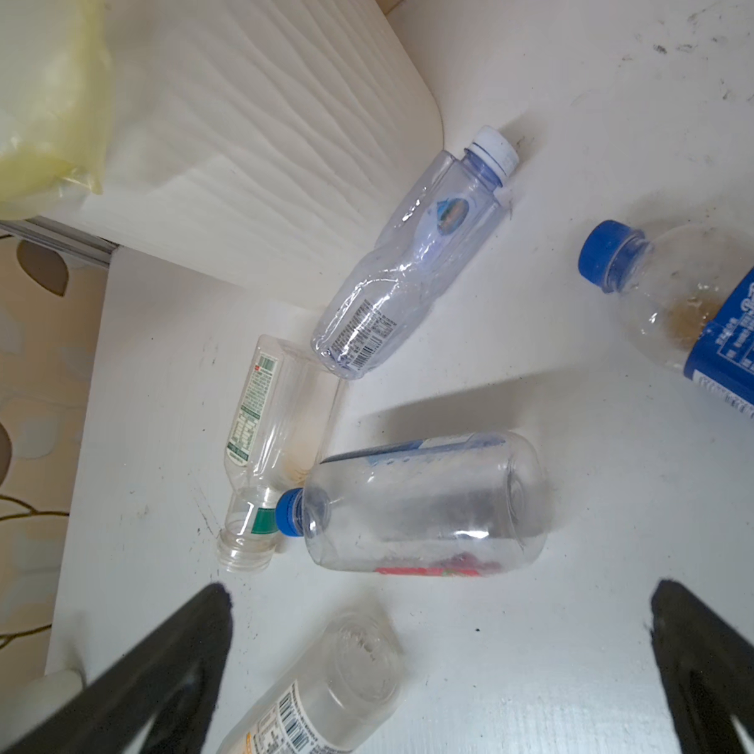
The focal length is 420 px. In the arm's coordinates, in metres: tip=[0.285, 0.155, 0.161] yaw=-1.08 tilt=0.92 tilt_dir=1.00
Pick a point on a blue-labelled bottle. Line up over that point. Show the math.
Blue-labelled bottle: pixel (442, 224)
Going straight down, the gripper lands at: (599, 556)
Offset right in the image ≈ -0.067 m
Offset up in the image ≈ 0.183 m
Image right, in the arm's axes = (cos(yaw), sin(yaw)) = (cos(-1.08), sin(-1.08)) = (0.471, -0.882)
Image up, in the arm's axes = (-sin(yaw), cos(yaw)) = (0.882, 0.471)
Move = offset right × image right + offset up × image up = -0.067 × (0.471, -0.882) + 0.183 × (0.882, 0.471) = (0.130, 0.145) m
Target = tip + move = (0.285, 0.155) + (0.130, 0.145) = (0.415, 0.300) m
Length of the move = √(0.130² + 0.145²) = 0.195 m
Lined up before moving (within 0.02 m)? 0.195 ≥ 0.02, so no
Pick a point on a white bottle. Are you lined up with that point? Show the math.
White bottle: pixel (283, 412)
Going straight down, the gripper lands at: (599, 556)
Offset right in the image ≈ -0.198 m
Offset up in the image ≈ 0.082 m
Image right, in the arm's axes = (cos(yaw), sin(yaw)) = (cos(-1.08), sin(-1.08)) = (0.471, -0.882)
Image up, in the arm's axes = (-sin(yaw), cos(yaw)) = (0.882, 0.471)
Move = offset right × image right + offset up × image up = -0.198 × (0.471, -0.882) + 0.082 × (0.882, 0.471) = (-0.021, 0.213) m
Target = tip + move = (0.285, 0.155) + (-0.021, 0.213) = (0.264, 0.368) m
Length of the move = √((-0.021)² + 0.213²) = 0.214 m
Lined up (within 0.02 m)? 0.214 ≥ 0.02, so no
